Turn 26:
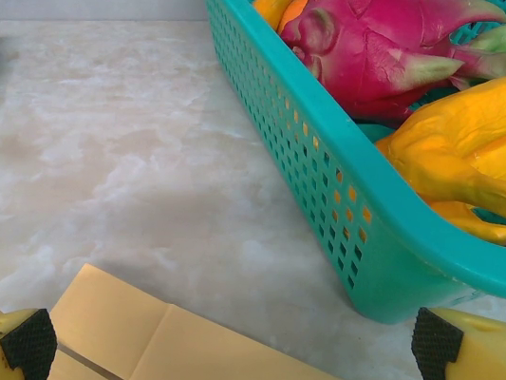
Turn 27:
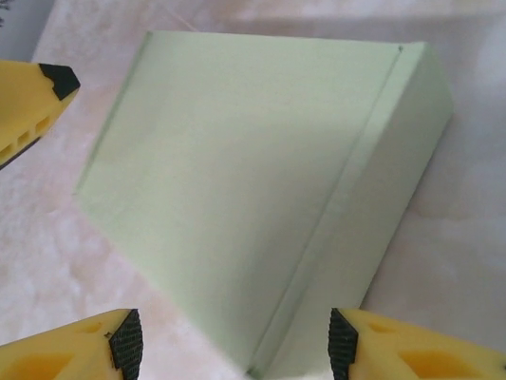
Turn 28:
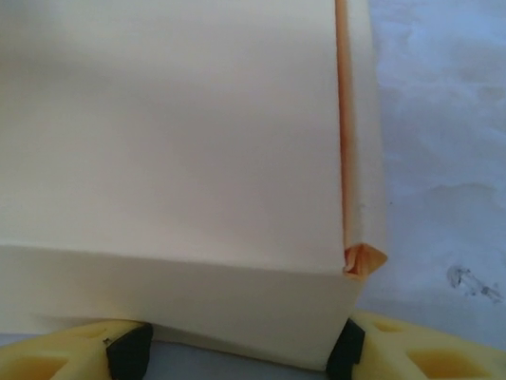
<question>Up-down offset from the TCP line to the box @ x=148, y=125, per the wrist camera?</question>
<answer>up: 4.9 cm</answer>
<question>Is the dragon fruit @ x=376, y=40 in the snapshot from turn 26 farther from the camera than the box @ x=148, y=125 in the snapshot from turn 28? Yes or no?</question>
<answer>yes</answer>
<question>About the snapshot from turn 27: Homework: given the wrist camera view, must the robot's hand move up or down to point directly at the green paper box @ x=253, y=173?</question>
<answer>up</answer>
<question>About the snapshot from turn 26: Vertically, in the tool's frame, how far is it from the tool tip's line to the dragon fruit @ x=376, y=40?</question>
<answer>up: 5.4 cm</answer>
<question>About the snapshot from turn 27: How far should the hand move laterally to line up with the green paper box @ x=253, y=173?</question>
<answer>right: 0.6 cm</answer>
